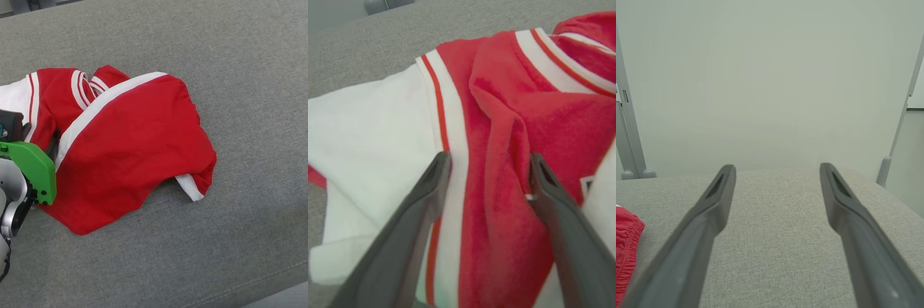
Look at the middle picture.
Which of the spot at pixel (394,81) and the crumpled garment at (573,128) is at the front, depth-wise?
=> the crumpled garment at (573,128)
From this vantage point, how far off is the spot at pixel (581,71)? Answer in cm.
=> 12 cm
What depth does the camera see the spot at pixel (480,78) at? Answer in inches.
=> 4 in
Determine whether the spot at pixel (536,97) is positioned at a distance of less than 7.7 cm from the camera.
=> no
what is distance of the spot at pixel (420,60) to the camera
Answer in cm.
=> 15 cm
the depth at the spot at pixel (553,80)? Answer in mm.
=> 119 mm
